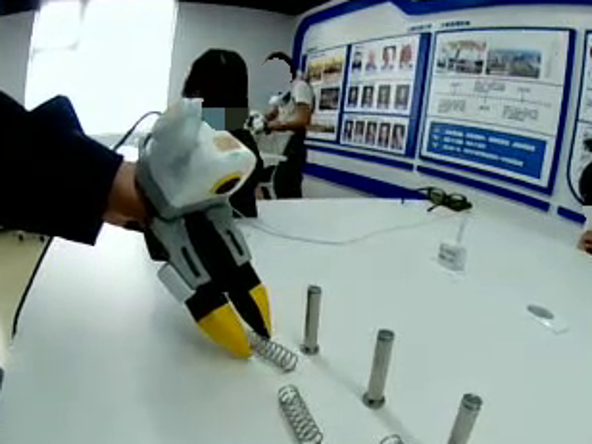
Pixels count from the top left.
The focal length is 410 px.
The picture puts point (573, 262) at a depth of 0.75 m.
The Euclidean distance from point (333, 394) to point (89, 66) measures 4.69 m.
Point (562, 304) lies at roughly 0.48 m from the camera.
In terms of distance to the camera, between point (573, 202) and point (206, 200) the larger belongs to point (573, 202).
Between point (560, 122) and point (333, 394), the one that comes first in depth is point (333, 394).
The distance from point (573, 202) to point (560, 122) is 0.48 m.
